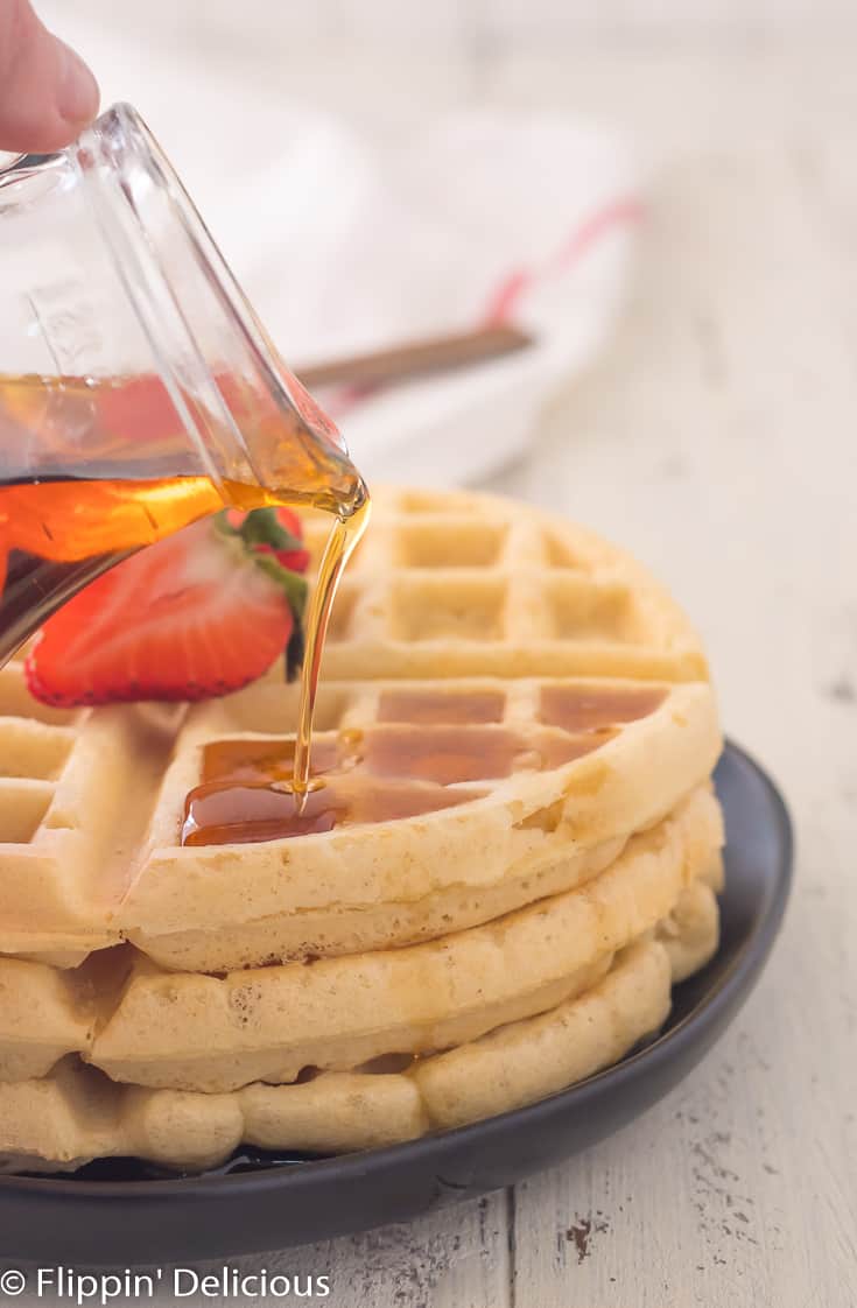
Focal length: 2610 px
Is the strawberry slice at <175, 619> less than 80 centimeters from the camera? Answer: yep
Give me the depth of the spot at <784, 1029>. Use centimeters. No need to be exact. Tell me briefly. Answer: Roughly 44 centimeters from the viewpoint.
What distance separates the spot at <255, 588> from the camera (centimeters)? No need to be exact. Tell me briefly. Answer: Somewhere near 41 centimeters.
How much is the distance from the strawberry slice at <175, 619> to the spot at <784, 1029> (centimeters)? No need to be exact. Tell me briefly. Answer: About 13 centimeters apart.
